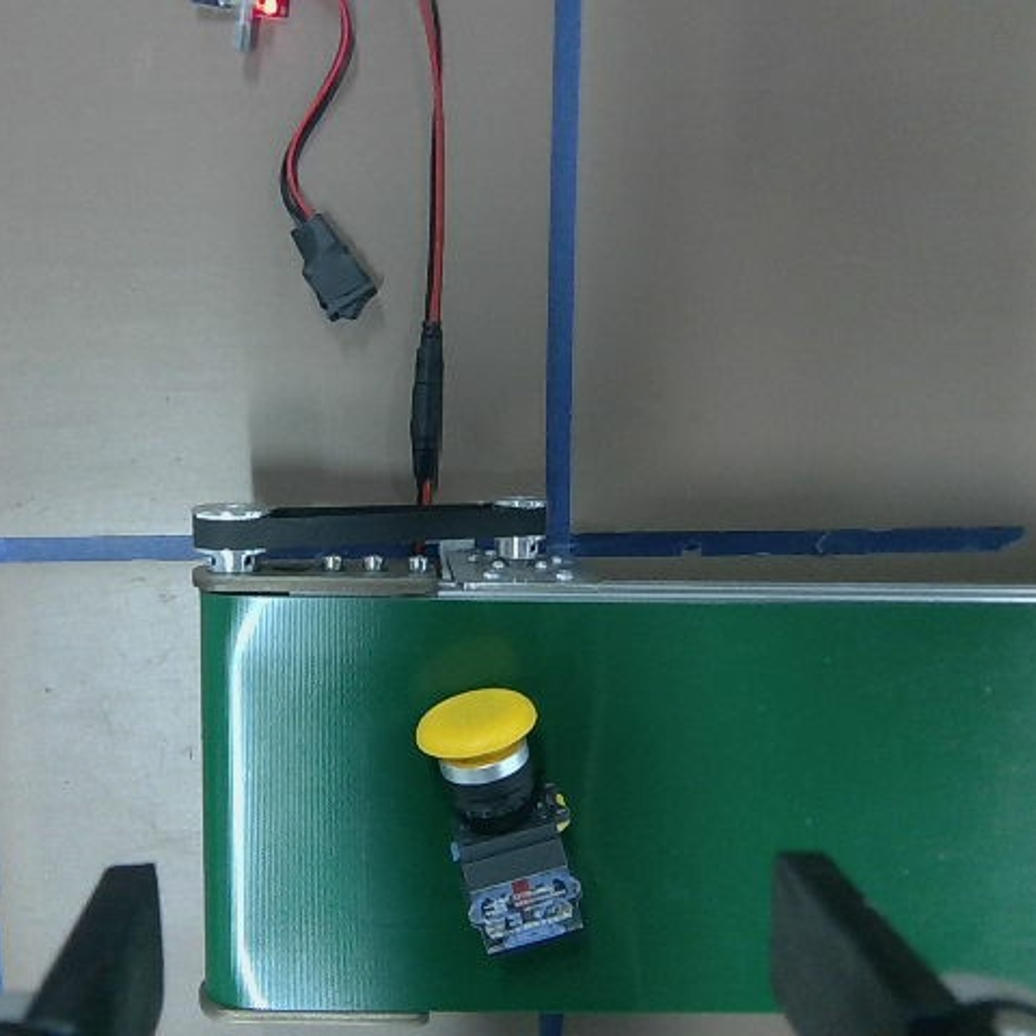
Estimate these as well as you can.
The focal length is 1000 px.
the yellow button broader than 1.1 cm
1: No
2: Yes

2: Yes

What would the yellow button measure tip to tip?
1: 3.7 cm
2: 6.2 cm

1: 3.7 cm

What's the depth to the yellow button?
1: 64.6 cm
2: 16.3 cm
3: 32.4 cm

3: 32.4 cm

